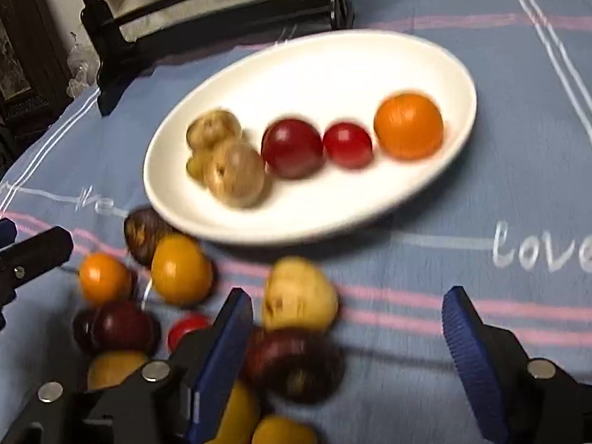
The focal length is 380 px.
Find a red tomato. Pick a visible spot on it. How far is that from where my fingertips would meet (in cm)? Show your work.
Where the fingertips would meet: at (352, 303), depth: about 12.9 cm
Red tomato: at (345, 140), depth: about 24.1 cm
Forward = object depth - fingertip depth = 24.1 - 12.9 = 11.2 cm
Right of the fingertips: about -0.3 cm
Down from the fingertips: about -7.3 cm
Straight-line distance = sqrt(forward^2 + right^2 + down^2) = sqrt(11.2^2 + (-0.3)^2 + (-7.3)^2) = 13.4 cm
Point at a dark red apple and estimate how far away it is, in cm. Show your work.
Location: (290, 143)
Edge pixels: (291, 117), (291, 179)
Apparent span = 179 - 117 = 62 px
Real span: about 4.0 cm
Depth = focal length * real span / apparent span = 380 * 4.0 / 62 = 24.5 cm
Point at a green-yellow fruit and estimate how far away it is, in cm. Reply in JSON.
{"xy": [283, 441], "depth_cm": 13.3}
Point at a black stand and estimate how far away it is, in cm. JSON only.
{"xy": [123, 59], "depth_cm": 46.9}
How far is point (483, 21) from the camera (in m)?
0.365
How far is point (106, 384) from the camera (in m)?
0.146
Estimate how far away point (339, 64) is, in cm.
34.6
